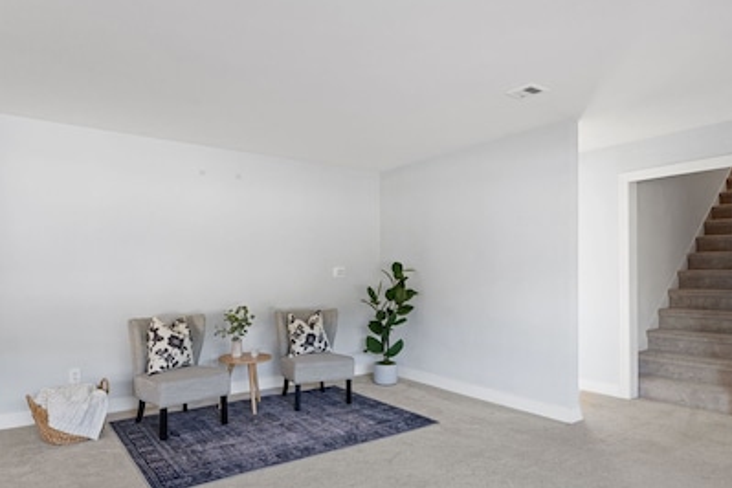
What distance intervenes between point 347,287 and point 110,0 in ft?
13.2

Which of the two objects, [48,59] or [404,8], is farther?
[48,59]

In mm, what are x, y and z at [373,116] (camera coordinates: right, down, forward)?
(49, -968, 4121)

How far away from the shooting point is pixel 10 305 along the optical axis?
12.8 ft

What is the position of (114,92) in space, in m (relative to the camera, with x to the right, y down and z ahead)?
(-1.70, -1.00, 3.53)

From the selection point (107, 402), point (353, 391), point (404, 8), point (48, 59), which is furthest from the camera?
point (353, 391)

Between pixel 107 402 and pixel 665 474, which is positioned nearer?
pixel 665 474

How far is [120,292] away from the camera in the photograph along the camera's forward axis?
14.5 feet

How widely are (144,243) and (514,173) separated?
336 cm

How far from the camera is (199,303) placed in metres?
4.84

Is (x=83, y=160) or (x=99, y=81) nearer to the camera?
(x=99, y=81)

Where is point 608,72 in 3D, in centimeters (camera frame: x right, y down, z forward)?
(146, -101, 327)

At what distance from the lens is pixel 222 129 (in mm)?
4432

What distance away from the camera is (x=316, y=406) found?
14.9 feet

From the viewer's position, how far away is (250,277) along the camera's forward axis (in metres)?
5.21

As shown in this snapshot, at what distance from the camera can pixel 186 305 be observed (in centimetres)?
475

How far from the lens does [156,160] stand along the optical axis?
4.72m

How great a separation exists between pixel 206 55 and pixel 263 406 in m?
2.96

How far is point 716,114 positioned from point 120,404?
5386mm

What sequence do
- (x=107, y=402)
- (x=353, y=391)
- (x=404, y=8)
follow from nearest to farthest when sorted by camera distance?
(x=404, y=8), (x=107, y=402), (x=353, y=391)

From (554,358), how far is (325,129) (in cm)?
272

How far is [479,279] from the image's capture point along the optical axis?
500cm

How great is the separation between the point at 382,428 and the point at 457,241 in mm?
2140
